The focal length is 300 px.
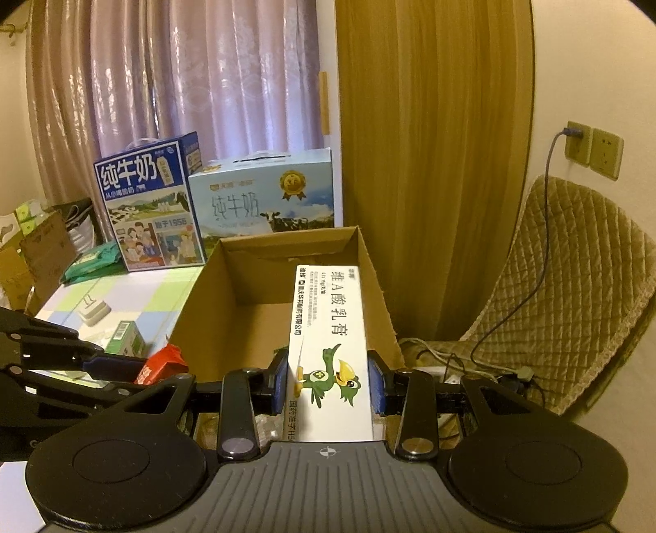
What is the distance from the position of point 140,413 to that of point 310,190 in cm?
51.5

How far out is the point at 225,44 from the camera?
3.451 feet

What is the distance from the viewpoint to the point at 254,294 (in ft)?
1.631

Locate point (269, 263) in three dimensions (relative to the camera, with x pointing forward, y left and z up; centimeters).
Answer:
(46.4, 8.7, 3.2)

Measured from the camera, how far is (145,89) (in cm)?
108.3

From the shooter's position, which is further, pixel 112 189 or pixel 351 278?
pixel 112 189

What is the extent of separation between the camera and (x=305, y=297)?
162 millimetres

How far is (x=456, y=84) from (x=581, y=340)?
60.1 cm

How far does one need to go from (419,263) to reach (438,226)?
0.116 meters

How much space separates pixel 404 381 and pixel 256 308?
16.77 inches

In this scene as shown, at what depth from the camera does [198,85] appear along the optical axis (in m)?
1.162

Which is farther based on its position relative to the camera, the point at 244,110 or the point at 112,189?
the point at 244,110

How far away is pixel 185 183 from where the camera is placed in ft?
1.710

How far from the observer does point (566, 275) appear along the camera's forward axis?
487mm

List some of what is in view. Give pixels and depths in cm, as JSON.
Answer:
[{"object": "long white ointment box", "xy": [328, 340], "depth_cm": 14.2}, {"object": "white adapter", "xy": [93, 312], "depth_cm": 47.7}, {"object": "quilted chair", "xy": [574, 287], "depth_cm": 46.5}]

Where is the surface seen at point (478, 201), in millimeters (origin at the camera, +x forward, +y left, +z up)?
(711, -393, 213)

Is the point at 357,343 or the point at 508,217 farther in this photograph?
the point at 508,217

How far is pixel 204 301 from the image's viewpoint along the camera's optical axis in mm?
366
